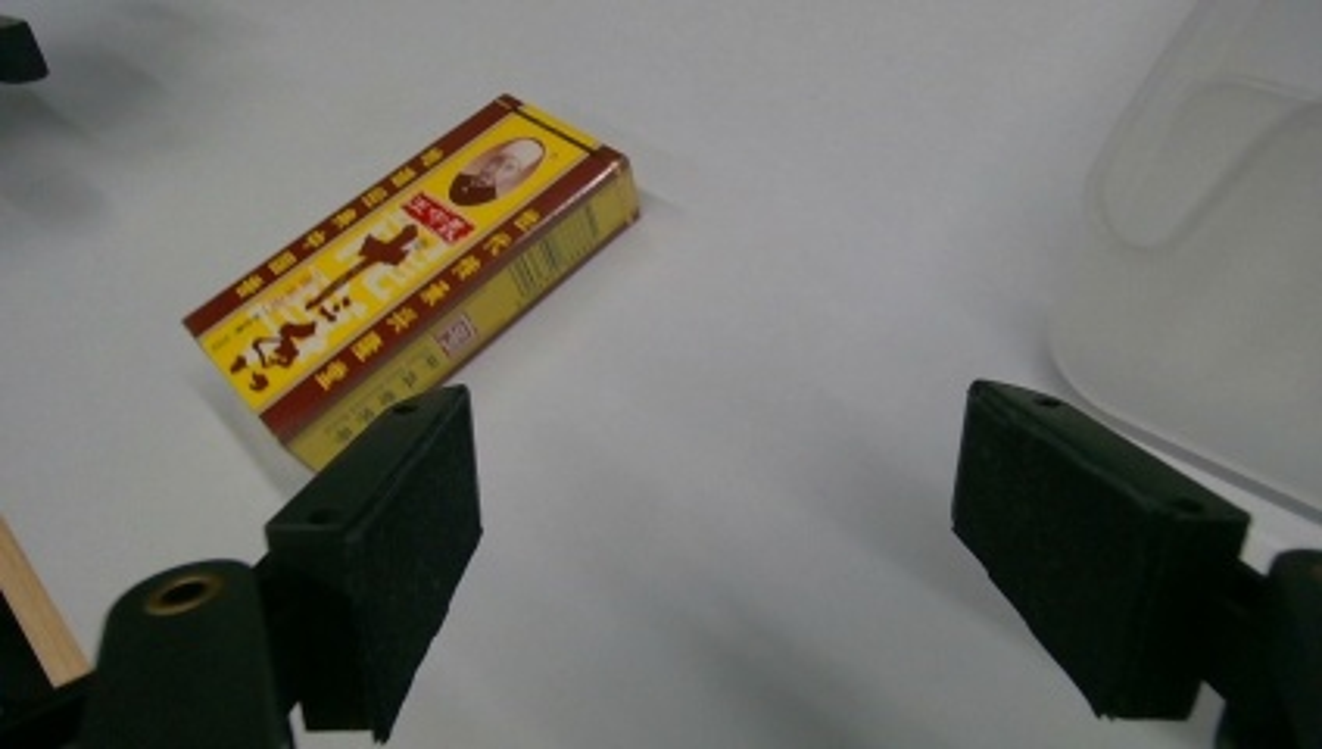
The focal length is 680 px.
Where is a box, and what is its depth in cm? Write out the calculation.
Pixel: (403, 282)
Edge pixels: (241, 401), (601, 143)
Apparent size = √((601 - 241)² + (401 - 143)²) = 443 px
Physical size ≈ 11.9 cm
Distance = focal length · physical size / apparent size = 680 · 11.9 / 443 = 18.3 cm
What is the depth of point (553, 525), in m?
0.163
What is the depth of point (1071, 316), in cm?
17.5
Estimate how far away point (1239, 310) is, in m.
0.167
